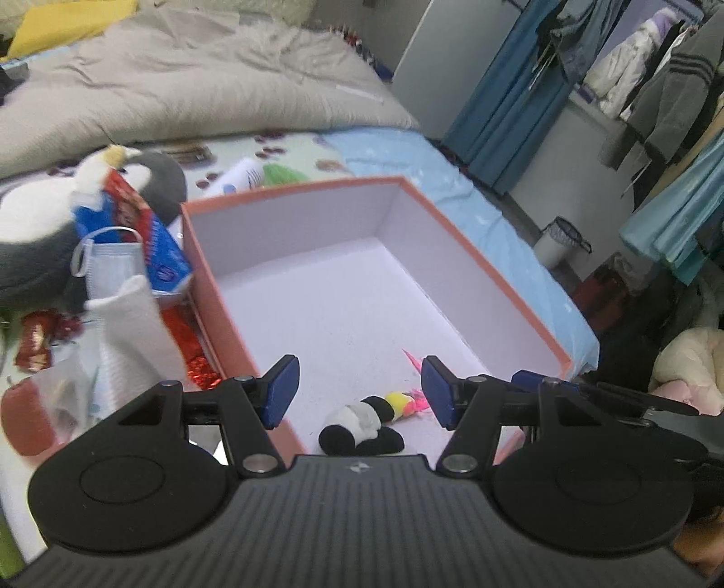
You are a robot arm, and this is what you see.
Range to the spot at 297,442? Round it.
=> 19 cm
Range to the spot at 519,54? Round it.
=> 169 cm
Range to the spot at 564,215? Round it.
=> 195 cm
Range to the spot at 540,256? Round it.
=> 192 cm
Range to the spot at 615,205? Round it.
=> 163 cm
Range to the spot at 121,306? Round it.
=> 19 cm
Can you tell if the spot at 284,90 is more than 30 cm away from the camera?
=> yes
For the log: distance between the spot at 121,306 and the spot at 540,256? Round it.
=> 217 cm
